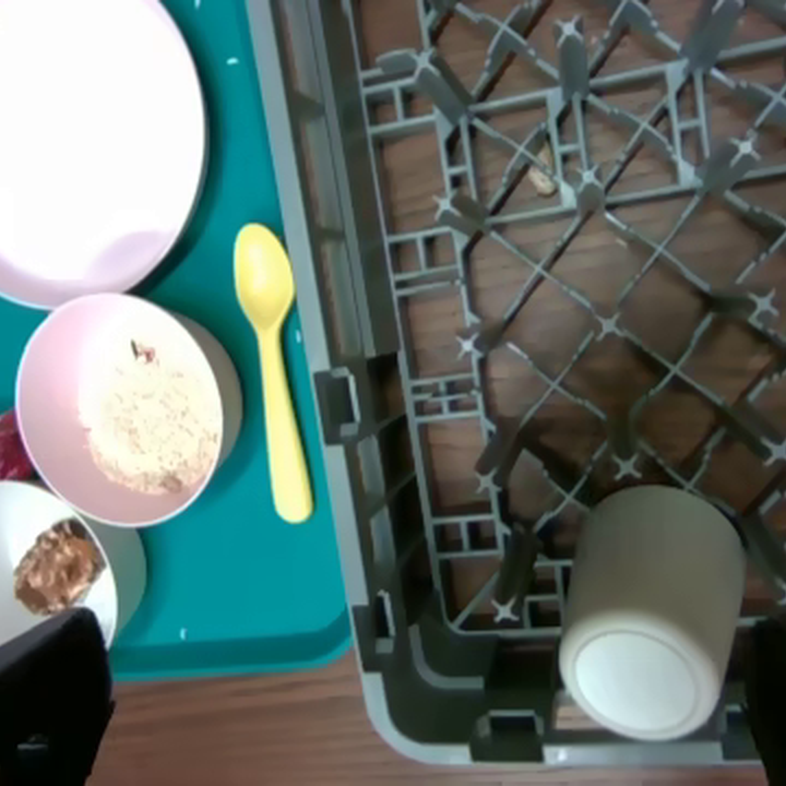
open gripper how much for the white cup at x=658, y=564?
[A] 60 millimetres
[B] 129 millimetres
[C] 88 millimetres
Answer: [A]
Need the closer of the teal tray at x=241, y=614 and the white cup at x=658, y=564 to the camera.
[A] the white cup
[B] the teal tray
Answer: [A]
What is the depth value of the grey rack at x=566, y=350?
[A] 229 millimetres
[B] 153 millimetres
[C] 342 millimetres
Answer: [C]
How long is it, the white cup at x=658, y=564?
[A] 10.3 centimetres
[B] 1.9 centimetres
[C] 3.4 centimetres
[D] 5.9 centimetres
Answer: [A]
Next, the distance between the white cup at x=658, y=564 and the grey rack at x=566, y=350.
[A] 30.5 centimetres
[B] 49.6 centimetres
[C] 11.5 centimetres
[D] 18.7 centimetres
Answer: [C]
